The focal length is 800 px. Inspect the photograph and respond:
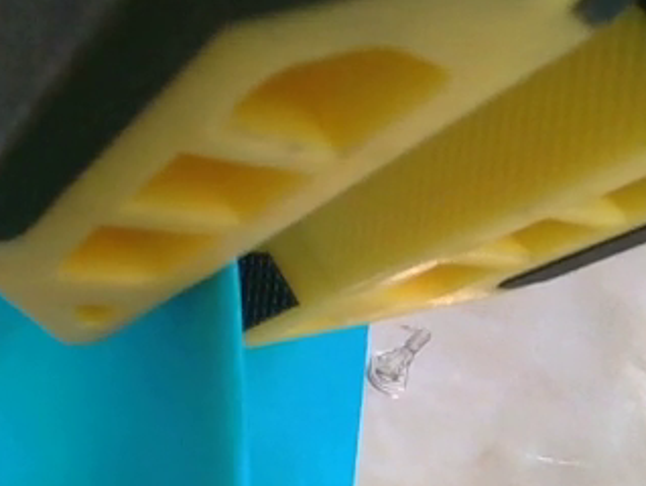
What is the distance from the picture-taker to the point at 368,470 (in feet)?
0.397

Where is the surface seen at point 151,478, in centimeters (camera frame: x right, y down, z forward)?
(-2.3, 3.2, 10.6)

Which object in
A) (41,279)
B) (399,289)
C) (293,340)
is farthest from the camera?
(293,340)

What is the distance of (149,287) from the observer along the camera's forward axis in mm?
63

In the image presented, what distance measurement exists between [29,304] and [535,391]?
0.096 metres

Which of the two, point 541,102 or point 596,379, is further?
point 596,379

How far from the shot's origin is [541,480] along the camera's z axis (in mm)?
129

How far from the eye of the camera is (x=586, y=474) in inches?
5.18

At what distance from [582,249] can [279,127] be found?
47 mm

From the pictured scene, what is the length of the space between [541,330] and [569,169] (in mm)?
82

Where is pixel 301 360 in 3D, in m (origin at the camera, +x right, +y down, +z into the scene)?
(-0.004, 0.019, 0.126)

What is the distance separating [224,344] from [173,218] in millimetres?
52

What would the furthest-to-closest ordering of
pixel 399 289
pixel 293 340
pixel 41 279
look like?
pixel 293 340
pixel 399 289
pixel 41 279

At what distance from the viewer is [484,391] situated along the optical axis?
13.4 centimetres

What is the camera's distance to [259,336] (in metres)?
0.099

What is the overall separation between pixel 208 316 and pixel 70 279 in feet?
0.155

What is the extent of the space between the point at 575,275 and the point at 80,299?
109mm

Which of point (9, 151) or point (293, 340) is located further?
point (293, 340)

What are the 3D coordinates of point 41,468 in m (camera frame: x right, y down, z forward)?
(-0.040, 0.032, 0.106)

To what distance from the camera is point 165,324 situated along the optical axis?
112 mm

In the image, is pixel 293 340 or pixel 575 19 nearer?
pixel 575 19

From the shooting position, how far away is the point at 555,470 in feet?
0.427

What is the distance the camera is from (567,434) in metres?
0.134
